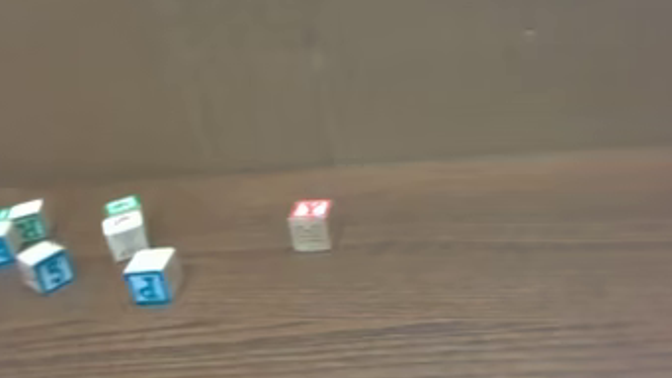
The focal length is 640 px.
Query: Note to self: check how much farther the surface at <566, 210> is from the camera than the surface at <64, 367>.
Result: Around 8.9 cm
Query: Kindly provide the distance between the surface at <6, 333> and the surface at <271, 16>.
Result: Around 35.4 cm
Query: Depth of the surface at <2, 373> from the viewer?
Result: Around 42.3 cm
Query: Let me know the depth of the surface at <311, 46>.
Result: Around 60.4 cm
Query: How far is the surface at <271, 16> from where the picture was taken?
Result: Around 59.9 cm
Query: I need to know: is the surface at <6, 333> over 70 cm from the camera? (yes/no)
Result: No
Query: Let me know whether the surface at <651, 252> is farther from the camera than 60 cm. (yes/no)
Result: No
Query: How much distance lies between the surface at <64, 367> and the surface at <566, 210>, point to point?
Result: Around 38.7 cm
